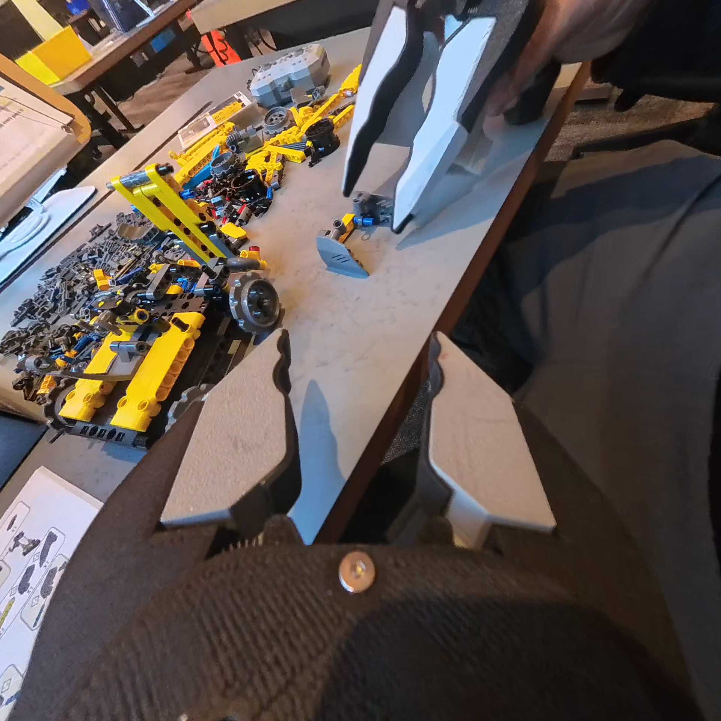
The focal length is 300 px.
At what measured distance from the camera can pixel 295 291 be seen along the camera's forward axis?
8.82 inches

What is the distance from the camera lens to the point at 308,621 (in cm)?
4.4

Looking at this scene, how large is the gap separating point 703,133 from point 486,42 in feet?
3.254

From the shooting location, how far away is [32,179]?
0.403 m

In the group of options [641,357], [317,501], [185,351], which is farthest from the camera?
[641,357]

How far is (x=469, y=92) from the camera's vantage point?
0.493 ft

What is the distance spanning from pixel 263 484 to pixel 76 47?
2245mm

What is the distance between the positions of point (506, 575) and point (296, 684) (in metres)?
0.035

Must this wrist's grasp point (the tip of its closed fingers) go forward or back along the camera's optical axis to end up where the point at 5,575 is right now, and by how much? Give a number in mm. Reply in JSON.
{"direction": "forward", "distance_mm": 28}

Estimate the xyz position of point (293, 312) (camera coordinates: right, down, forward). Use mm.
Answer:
(-47, -34, 214)

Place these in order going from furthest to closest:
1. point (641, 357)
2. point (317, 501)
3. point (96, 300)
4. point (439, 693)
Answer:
point (96, 300)
point (641, 357)
point (317, 501)
point (439, 693)

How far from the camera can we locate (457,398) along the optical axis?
0.300ft

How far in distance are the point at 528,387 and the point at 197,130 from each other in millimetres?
609

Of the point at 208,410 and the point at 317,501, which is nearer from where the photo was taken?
the point at 208,410

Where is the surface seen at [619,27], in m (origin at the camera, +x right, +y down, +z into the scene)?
(0.153, -0.197, 0.179)

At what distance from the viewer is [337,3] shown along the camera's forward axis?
493 millimetres

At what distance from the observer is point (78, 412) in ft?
0.565

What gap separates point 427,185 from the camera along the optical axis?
0.180m

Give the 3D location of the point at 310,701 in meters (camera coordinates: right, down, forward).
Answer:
(-0.006, 0.043, 0.038)

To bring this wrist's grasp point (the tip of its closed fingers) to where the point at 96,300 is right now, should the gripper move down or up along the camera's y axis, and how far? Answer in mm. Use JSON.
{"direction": "up", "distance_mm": 44}

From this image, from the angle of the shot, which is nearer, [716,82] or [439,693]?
[439,693]

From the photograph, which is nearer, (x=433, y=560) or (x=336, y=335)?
(x=433, y=560)

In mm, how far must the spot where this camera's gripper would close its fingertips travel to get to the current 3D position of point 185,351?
104

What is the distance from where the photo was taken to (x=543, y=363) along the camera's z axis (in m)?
0.238

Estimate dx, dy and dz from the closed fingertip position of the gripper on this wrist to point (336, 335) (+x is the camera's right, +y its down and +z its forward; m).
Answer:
(-0.015, -0.001, 0.039)

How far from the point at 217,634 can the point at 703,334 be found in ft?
0.939

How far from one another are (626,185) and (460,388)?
317mm
